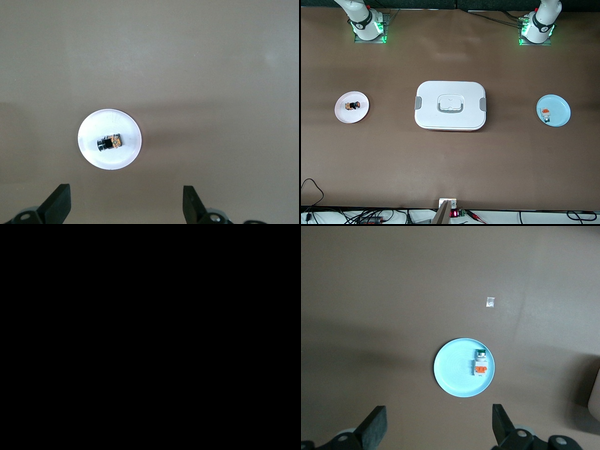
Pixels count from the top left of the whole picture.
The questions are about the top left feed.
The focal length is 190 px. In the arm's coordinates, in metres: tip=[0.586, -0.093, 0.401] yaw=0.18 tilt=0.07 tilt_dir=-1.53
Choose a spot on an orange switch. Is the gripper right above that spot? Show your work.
Orange switch: pixel (110, 143)
Going straight down, the gripper lands at: (137, 115)
Gap right in the picture ≈ -0.079 m
Gap up in the picture ≈ -0.075 m
Picture right, in the arm's axes = (cos(yaw), sin(yaw)) = (cos(0.18), sin(0.18)) = (0.984, 0.179)
Picture up, in the arm's axes = (-sin(yaw), cos(yaw)) = (-0.179, 0.984)
Move = gap right * picture right + gap up * picture up = -0.079 * (0.984, 0.179) + (-0.075) * (-0.179, 0.984) = (-0.064, -0.088) m
Goal = tip + move = (0.586, -0.093) + (-0.064, -0.088) = (0.522, -0.181) m
Length of the move = sqrt((-0.064)^2 + (-0.088)^2) = 0.109 m
Lined up (within 0.02 m)? 0.109 >= 0.02, so no
